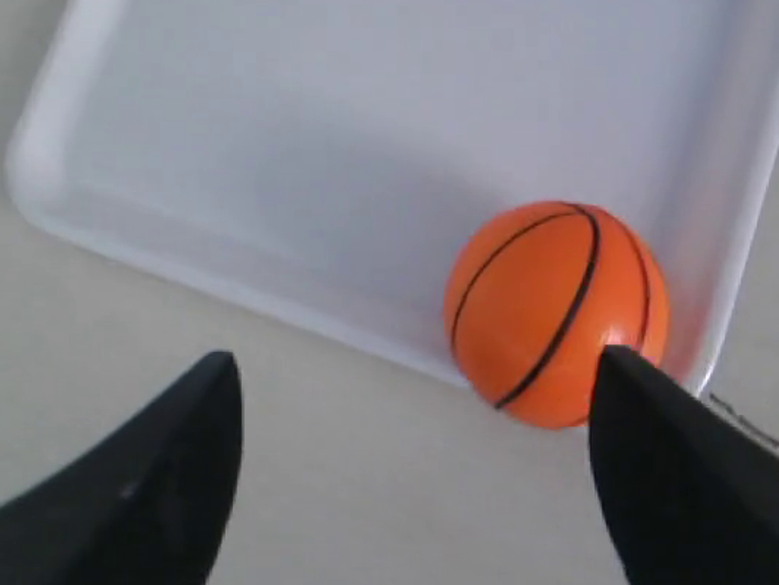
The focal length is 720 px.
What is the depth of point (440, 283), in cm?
23.6
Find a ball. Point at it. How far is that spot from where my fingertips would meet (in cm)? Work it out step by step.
Where the fingertips would meet: at (415, 401), depth ≈ 12.0 cm
Ball: at (555, 314), depth ≈ 16.1 cm
Forward = object depth - fingertip depth = 16.1 - 12.0 = 4.1 cm
Right of the fingertips ≈ 3.1 cm
Down from the fingertips ≈ -0.9 cm
Distance = sqrt(forward^2 + right^2 + down^2) = sqrt(4.1^2 + 3.1^2 + (-0.9)^2) = 5.2 cm
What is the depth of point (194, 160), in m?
0.266
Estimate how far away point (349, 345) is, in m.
0.238
